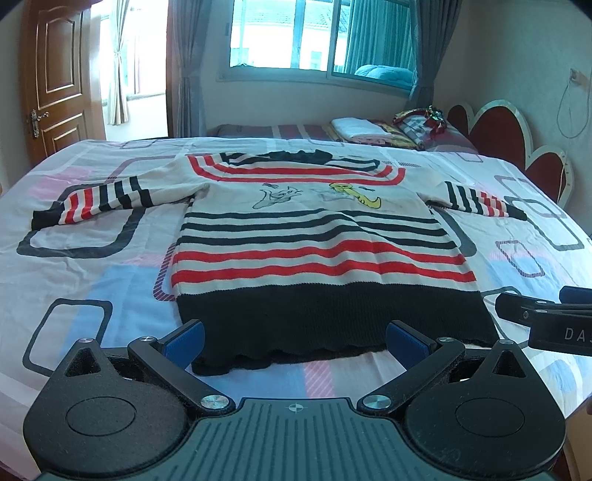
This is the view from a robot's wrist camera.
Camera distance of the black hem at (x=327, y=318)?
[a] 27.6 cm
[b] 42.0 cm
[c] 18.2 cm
a
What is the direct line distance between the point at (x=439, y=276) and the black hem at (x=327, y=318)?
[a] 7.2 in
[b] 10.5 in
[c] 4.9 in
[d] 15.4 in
a
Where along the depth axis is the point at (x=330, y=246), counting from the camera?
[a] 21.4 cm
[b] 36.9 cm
b
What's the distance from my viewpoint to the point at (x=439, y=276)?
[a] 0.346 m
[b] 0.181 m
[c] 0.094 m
a
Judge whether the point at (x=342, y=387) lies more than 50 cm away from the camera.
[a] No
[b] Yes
a
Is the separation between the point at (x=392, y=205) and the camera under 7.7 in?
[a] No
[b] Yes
a
